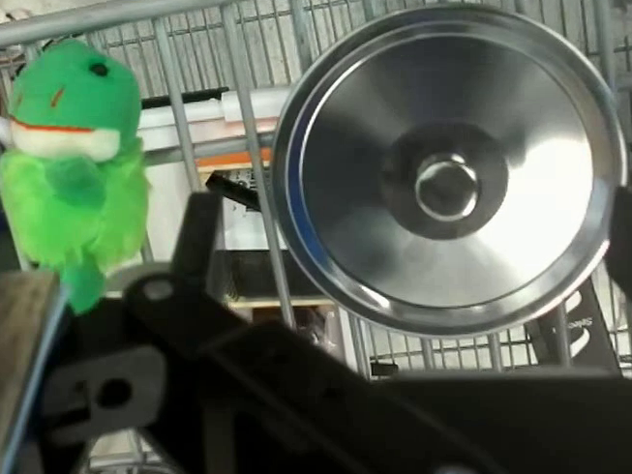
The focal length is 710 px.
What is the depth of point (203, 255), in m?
0.129
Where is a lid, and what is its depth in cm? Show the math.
Location: (449, 138)
Endpoints: (274, 169), (625, 169)
Span in pixels = 625 − 274 = 351 px
Real span ≈ 10.6 cm
Distance from the camera = focal length × real span / span in pixels = 710 × 10.6 / 351 = 21.4 cm
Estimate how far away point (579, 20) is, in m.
0.834
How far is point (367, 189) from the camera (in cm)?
21.7
